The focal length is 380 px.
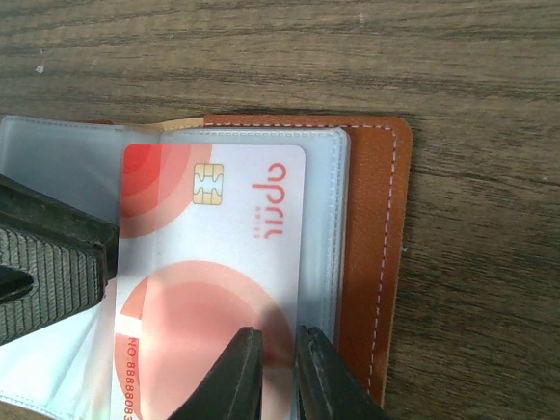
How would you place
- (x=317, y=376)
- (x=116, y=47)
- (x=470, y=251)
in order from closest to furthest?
(x=317, y=376) < (x=470, y=251) < (x=116, y=47)

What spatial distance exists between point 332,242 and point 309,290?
0.043ft

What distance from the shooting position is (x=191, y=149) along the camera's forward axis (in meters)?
0.103

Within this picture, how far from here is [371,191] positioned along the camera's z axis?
0.302 feet

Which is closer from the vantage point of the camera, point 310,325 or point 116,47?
point 310,325

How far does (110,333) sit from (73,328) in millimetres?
15

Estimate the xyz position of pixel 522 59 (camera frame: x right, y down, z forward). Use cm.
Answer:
(5.8, -3.6, 9.0)

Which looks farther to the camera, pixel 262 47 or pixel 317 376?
pixel 262 47

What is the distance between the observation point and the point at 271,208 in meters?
0.096

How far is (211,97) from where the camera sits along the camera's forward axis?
12.3 centimetres

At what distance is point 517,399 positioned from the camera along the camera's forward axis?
0.272 feet

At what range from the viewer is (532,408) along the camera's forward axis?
3.22 inches

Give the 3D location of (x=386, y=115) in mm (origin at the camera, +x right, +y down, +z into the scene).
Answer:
(28, -25, 101)

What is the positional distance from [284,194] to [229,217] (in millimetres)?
16

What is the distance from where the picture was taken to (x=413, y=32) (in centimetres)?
10.0

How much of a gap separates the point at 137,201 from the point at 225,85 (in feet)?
0.153

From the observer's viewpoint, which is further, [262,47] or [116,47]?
[116,47]

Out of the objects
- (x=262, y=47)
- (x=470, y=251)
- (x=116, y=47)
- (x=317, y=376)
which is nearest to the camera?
(x=317, y=376)

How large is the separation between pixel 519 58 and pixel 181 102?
0.098m

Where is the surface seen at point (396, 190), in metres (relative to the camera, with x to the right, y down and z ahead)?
(0.028, -0.005, 0.091)

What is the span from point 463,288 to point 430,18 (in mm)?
70

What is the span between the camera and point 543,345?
8.2 cm

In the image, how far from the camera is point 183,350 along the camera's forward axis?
0.102 metres
